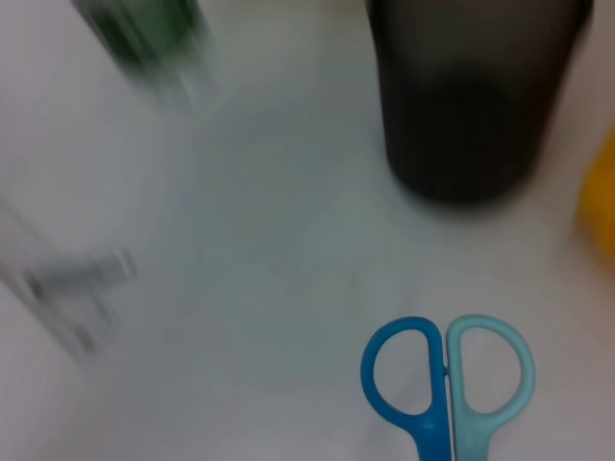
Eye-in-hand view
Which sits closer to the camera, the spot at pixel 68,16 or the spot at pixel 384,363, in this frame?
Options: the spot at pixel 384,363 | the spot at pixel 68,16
the spot at pixel 384,363

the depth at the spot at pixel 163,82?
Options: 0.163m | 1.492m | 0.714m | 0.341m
0.341m

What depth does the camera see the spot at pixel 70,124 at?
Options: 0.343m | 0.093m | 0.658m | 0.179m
0.343m

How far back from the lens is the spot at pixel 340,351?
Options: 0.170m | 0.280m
0.280m

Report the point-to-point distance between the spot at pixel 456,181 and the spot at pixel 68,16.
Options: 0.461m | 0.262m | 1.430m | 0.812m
0.262m

